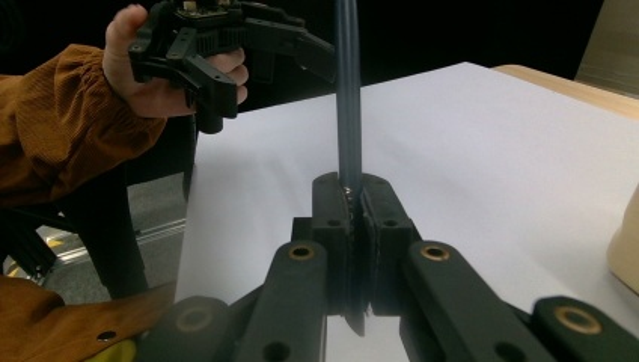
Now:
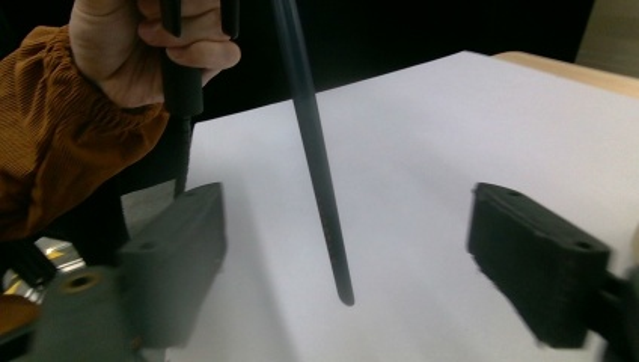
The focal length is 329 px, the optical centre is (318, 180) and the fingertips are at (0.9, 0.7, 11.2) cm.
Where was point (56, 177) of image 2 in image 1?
[83, 164]
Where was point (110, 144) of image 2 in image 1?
[124, 140]
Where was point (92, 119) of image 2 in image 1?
[115, 122]
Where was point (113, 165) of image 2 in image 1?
[125, 156]
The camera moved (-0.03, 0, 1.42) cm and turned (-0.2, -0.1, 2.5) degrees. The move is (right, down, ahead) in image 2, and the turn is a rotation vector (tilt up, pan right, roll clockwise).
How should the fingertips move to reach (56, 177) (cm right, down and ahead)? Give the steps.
In image 1: (83, 164)
Lens distortion: too large to triangulate
Depth by eye ≈ 24.7 cm
Right of the camera ≈ -20.0 cm
Down from the camera ≈ -0.2 cm
From the fingertips = (right, down, depth) - fingertips = (-20.0, -0.2, 24.7) - (0.9, 0.7, 11.2) = (-20.9, -0.9, 13.5) cm
Between the fingers? no
